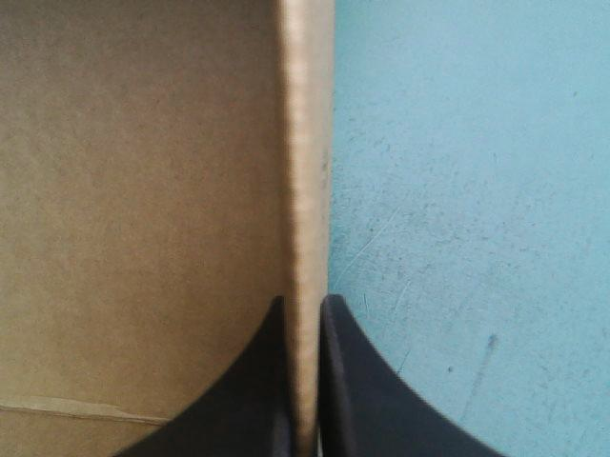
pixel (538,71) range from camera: 0.40 m
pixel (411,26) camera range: 0.41 m
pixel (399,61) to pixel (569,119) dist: 0.15 m
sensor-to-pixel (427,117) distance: 0.39 m
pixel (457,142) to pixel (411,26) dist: 0.11 m
